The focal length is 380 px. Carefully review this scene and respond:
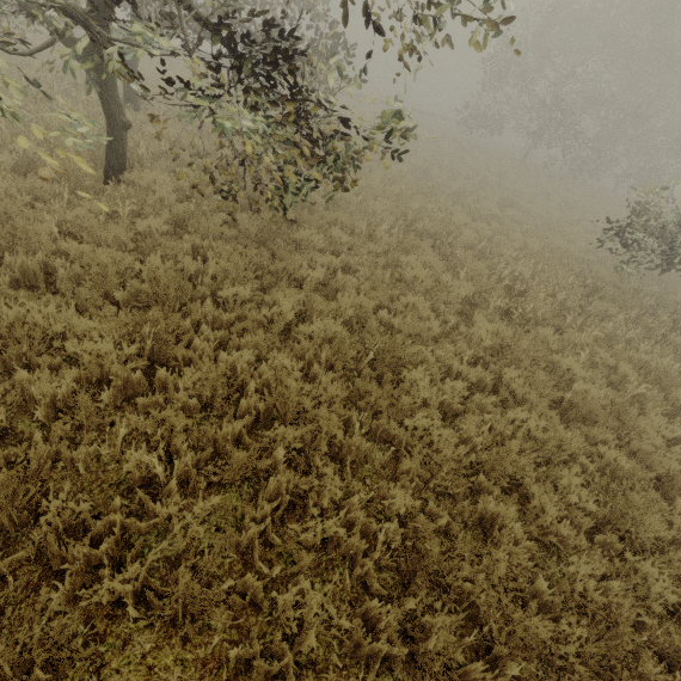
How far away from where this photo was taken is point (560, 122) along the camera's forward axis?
25.4 meters

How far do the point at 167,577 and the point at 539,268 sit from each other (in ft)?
35.6

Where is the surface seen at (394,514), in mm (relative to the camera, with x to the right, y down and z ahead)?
(545, 1760, 3972)

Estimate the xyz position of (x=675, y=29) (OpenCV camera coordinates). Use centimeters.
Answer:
(1901, -1774, 2204)

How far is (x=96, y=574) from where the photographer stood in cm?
296

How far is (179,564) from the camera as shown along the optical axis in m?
3.19

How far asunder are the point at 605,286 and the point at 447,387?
24.5 feet

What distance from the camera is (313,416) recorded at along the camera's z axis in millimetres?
4233

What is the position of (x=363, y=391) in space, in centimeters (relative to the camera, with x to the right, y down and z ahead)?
(32, 70, 540)

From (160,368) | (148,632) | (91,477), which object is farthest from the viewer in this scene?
(160,368)

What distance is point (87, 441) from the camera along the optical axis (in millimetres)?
3591

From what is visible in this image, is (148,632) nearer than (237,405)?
Yes

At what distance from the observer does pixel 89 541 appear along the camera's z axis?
285 cm

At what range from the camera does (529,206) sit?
62.9ft

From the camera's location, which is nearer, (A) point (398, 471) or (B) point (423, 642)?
(B) point (423, 642)

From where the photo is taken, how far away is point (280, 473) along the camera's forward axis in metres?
3.85

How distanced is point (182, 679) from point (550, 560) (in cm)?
376

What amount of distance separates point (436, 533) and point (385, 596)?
873 millimetres

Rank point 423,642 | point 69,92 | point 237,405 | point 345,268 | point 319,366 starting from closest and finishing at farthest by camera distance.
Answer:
1. point 423,642
2. point 237,405
3. point 319,366
4. point 345,268
5. point 69,92

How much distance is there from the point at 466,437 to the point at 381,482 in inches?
64.5

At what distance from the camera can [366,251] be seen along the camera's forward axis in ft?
28.1

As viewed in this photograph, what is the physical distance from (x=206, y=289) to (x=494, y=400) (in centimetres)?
472
